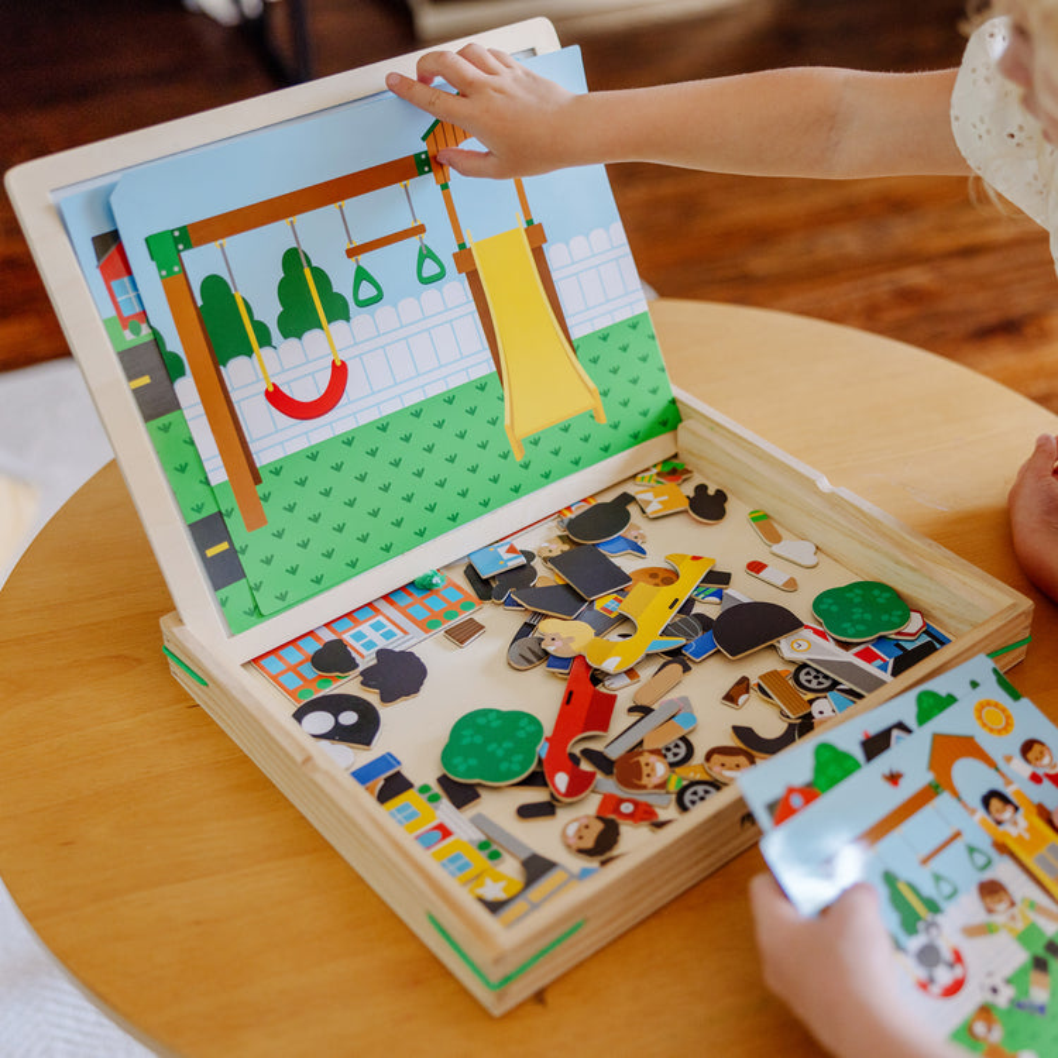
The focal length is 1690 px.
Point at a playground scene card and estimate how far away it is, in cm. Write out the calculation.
Position in the image: (364, 337)
Endpoints: (114, 342), (652, 337)
Size in the image = √((652 − 114)² + (342 − 337)²) = 538 px
True size ≈ 27.6 cm
Depth = focal length × true size ÷ size in the image = 1690 × 27.6 ÷ 538 = 86.7 cm
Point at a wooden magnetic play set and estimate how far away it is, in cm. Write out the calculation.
Position in the image: (466, 514)
Endpoints: (127, 140), (755, 838)
Size in the image = √((755 − 127)² + (838 − 140)²) = 939 px
True size ≈ 47.0 cm
Depth = focal length × true size ÷ size in the image = 1690 × 47.0 ÷ 939 = 84.6 cm
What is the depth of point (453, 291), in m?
0.902
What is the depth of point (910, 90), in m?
0.869
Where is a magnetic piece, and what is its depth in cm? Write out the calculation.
Position in the image: (574, 727)
Endpoints: (560, 800), (587, 663)
Size in the image = √((587 − 560)² + (800 − 663)²) = 140 px
True size ≈ 6.6 cm
Depth = focal length × true size ÷ size in the image = 1690 × 6.6 ÷ 140 = 79.7 cm
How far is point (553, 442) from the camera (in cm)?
94.1
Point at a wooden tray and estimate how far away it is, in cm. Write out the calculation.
Position in the image: (488, 682)
Endpoints: (340, 851), (940, 548)
Size in the image = √((940 − 340)² + (851 − 548)²) = 672 px
True size ≈ 31.8 cm
Depth = focal length × true size ÷ size in the image = 1690 × 31.8 ÷ 672 = 80.0 cm
